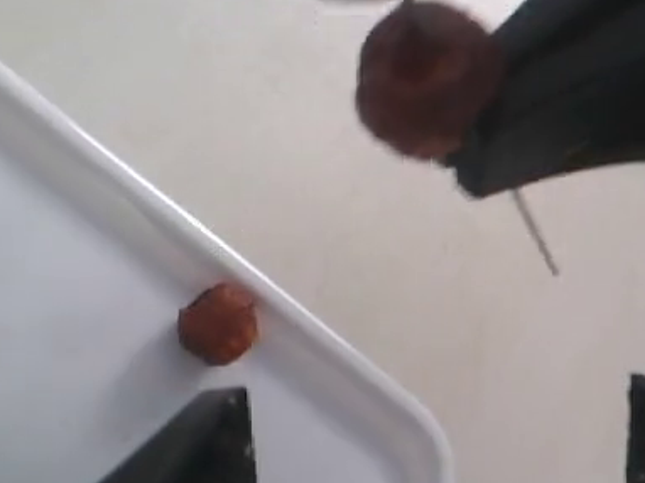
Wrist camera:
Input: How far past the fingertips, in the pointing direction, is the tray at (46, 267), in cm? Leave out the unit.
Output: 12.9
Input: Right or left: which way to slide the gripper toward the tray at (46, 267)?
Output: left
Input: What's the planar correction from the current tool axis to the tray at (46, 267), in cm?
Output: left 11.6, down 2.9
